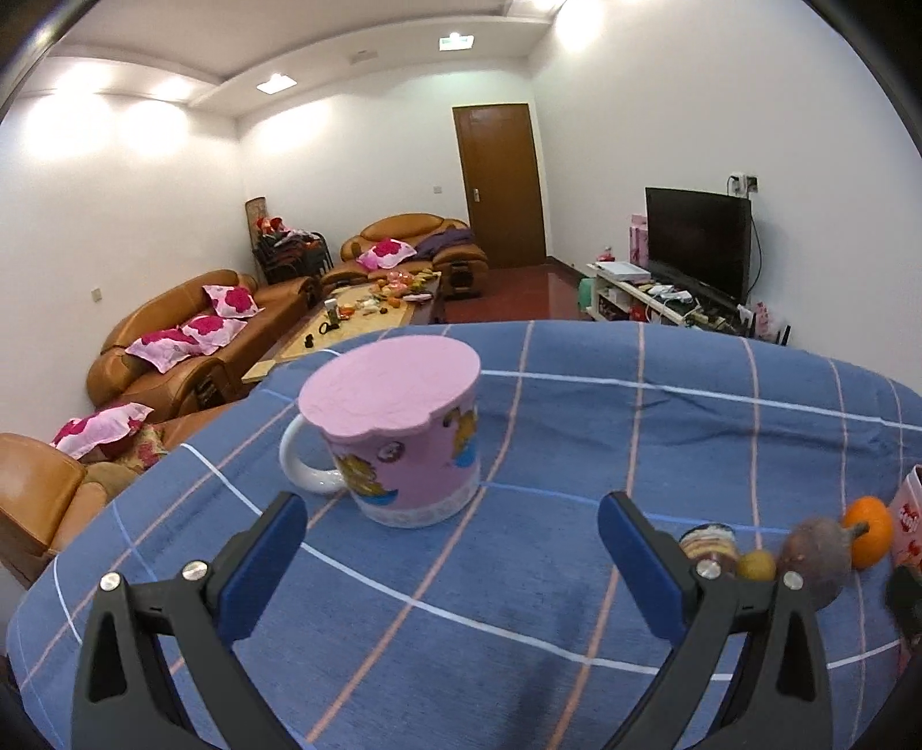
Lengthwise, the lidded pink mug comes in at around 11.6 cm.
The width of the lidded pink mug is 8.1 cm.
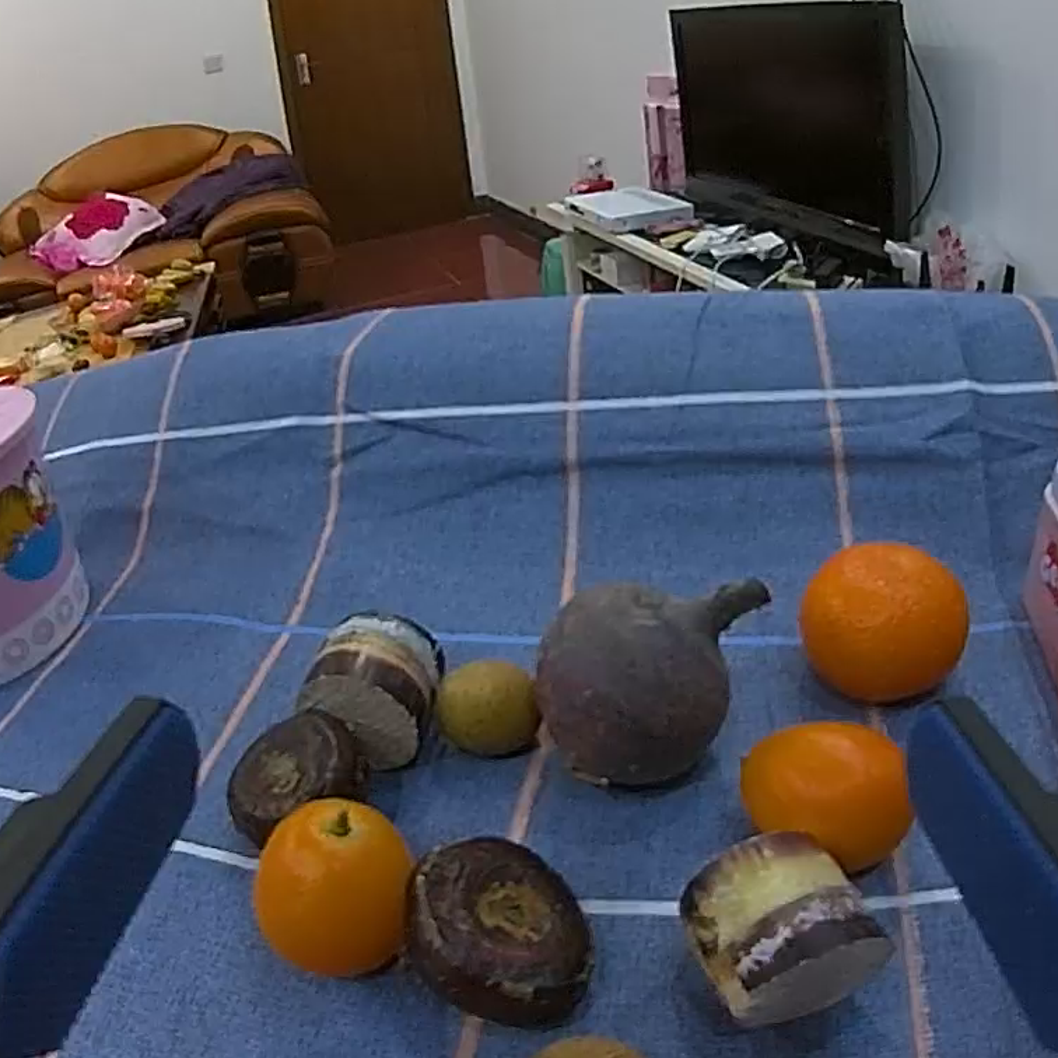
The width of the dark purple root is 4.4 cm.
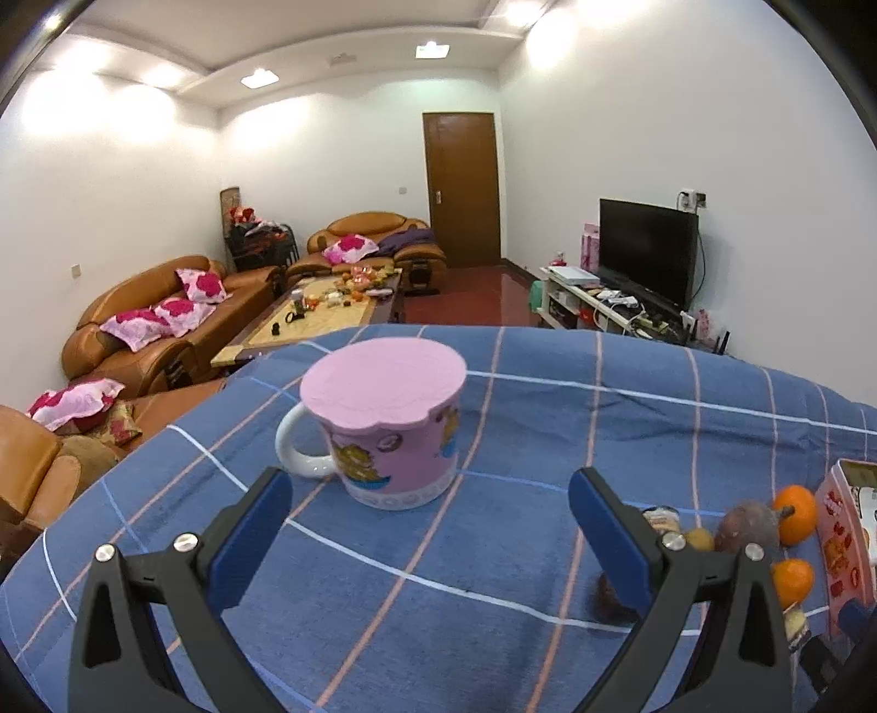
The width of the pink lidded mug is 8.5 cm.
